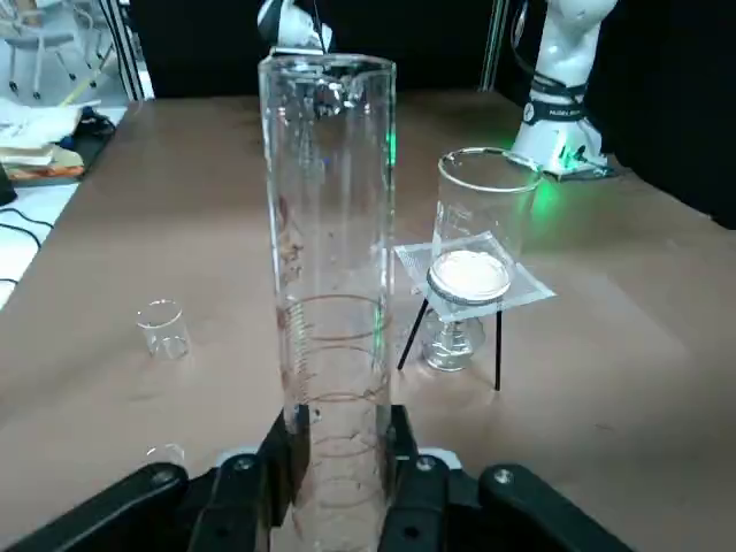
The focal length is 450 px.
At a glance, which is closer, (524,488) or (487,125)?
(524,488)

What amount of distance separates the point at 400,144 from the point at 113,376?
0.850 metres

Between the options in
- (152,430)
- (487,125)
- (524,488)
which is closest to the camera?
(524,488)

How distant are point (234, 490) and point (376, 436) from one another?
4.6 cm

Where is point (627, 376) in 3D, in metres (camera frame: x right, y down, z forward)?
(0.309, 0.113, 0.531)

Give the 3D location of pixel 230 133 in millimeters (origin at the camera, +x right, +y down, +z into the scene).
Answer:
(-361, -384, 1151)

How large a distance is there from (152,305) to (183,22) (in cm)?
110.8

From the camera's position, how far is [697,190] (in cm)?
87.8

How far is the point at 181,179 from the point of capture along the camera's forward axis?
93.2 centimetres

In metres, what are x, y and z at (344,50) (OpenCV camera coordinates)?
(-0.082, -0.742, 1.417)

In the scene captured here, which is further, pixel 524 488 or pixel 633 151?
pixel 633 151

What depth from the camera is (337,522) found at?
0.135 metres

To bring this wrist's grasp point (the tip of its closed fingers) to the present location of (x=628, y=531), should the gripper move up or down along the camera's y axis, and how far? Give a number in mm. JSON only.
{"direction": "down", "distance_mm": 169}

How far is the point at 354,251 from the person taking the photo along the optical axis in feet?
0.377

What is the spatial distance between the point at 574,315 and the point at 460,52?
1210mm

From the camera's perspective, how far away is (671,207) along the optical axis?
884mm

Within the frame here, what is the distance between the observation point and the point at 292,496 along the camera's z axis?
0.428 feet

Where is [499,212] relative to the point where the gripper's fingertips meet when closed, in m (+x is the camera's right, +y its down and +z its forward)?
(0.122, -0.112, 0.234)

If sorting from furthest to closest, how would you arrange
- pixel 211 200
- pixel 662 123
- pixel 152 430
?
pixel 662 123, pixel 211 200, pixel 152 430

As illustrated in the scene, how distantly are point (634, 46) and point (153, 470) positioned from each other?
1.201 metres

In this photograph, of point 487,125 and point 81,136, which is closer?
point 81,136

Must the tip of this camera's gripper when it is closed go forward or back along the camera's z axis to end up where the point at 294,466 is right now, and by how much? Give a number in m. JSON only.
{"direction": "back", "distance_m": 0.027}

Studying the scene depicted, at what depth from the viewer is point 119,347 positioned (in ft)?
1.801

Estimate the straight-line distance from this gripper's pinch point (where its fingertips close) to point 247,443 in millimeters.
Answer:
335

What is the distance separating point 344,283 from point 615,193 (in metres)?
0.985

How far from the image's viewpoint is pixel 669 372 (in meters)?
0.538

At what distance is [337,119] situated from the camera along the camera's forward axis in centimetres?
10.3
